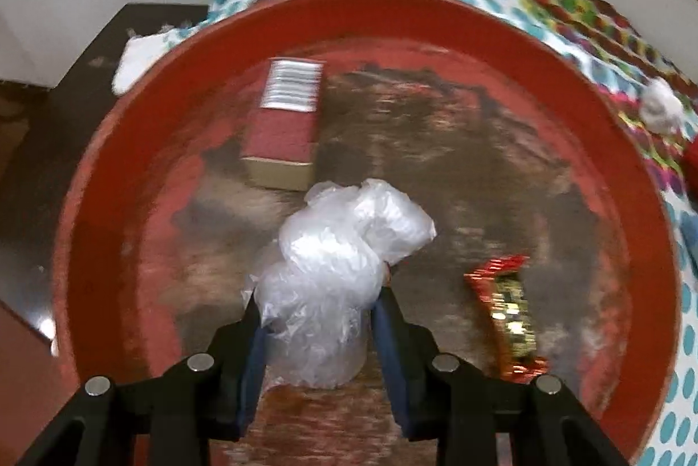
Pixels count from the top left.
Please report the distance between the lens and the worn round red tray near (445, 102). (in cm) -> Approximately 20.0 cm.
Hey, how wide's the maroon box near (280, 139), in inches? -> Approximately 1.2 in.
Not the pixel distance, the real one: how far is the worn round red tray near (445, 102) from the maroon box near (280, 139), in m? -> Approximately 0.111 m.
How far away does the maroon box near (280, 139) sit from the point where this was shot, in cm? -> Approximately 15.1 cm.
